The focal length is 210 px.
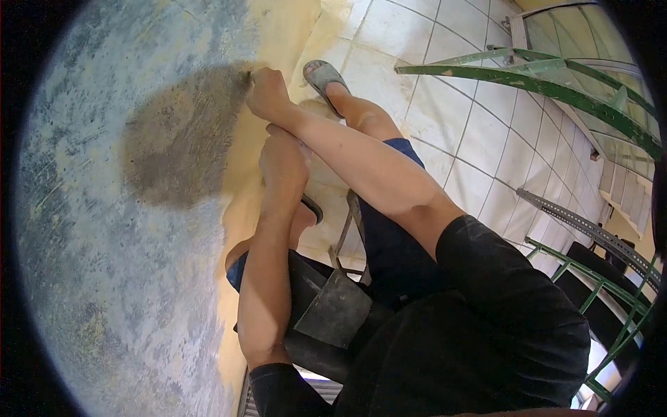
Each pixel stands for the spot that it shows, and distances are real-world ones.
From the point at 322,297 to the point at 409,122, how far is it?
0.769 metres

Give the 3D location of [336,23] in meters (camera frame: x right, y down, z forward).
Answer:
(-0.024, -0.755, 0.625)

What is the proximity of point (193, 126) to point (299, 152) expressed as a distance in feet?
0.554

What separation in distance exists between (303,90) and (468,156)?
798 mm

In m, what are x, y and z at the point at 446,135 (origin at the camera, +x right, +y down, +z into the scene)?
(0.469, -0.329, 0.838)

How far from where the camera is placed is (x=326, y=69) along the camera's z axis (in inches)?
25.46

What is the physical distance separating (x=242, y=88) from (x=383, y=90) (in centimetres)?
60.0

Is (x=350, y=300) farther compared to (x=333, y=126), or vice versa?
(x=350, y=300)

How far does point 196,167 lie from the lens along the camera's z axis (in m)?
0.284

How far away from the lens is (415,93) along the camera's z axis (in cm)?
76.4

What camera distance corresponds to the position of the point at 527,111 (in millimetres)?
787

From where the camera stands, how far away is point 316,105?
2.480ft

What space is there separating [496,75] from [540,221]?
4.483 feet

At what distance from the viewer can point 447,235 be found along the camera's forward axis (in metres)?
0.217

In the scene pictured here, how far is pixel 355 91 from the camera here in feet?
2.467

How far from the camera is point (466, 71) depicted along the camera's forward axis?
1.317 ft

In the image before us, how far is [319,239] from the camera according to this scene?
0.937 m

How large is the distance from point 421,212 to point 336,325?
23.0cm

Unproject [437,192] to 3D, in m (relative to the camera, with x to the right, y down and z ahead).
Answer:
(0.121, -0.021, 0.251)
